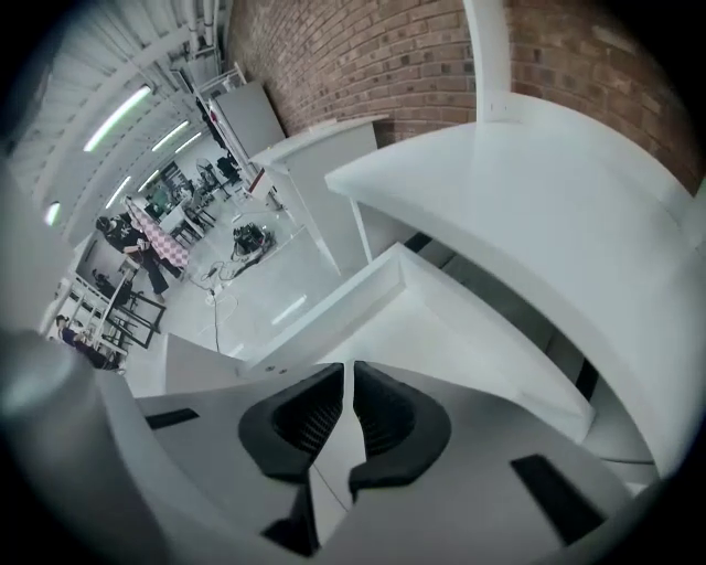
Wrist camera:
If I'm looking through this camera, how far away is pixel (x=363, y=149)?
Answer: 25.8in
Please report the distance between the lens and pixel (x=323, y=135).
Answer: 21.1in
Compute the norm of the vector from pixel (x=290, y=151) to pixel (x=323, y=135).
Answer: 6.0in
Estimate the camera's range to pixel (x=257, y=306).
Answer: 41.0in
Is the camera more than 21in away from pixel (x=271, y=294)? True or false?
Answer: true
